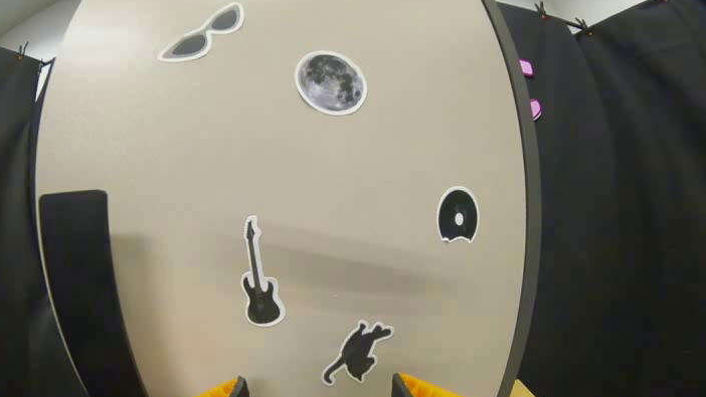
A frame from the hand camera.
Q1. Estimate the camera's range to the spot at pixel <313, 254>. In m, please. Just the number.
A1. 0.137

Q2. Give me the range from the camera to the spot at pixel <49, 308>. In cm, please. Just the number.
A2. 43.3

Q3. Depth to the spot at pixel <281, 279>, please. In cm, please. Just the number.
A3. 13.1

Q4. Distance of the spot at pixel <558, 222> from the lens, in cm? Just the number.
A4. 87.9

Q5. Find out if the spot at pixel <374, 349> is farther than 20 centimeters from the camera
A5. no

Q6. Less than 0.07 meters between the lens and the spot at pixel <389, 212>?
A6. no

